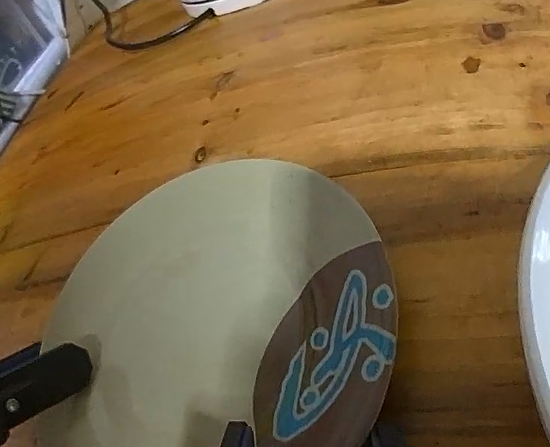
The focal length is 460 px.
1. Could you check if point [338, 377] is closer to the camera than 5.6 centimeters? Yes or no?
no
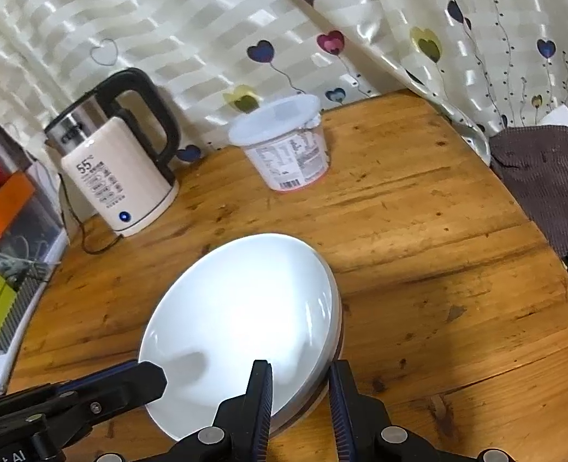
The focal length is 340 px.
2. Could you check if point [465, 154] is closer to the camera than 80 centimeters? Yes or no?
yes
